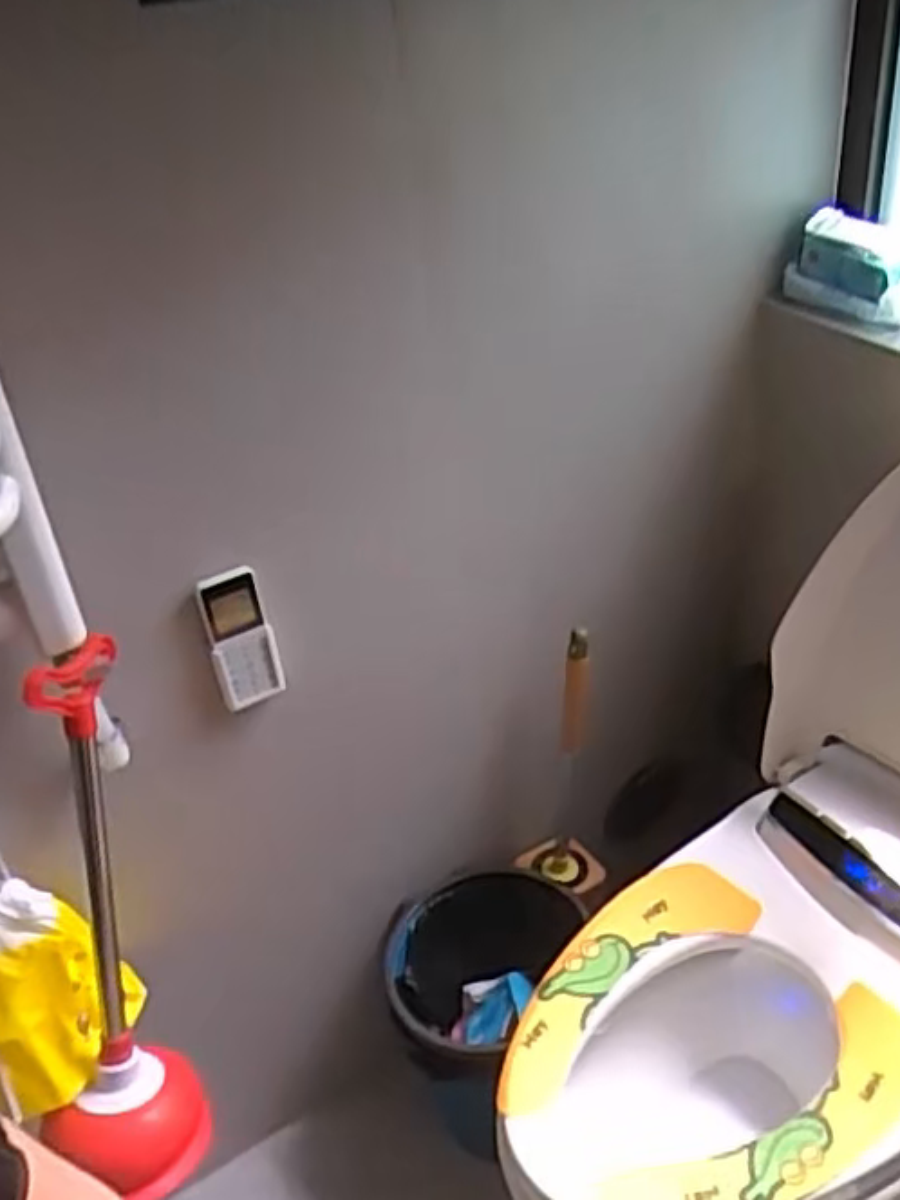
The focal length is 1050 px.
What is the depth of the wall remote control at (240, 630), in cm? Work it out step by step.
Opposite edges: (219, 574), (259, 703)
Actual span across the line of sight ~ 12.4 cm
Span in the image = sqrt((259 - 219)**2 + (703 - 574)**2) = 135 px
Distance from the camera = focal length * actual span / span in the image = 1050 * 12.4 / 135 = 96.4 cm
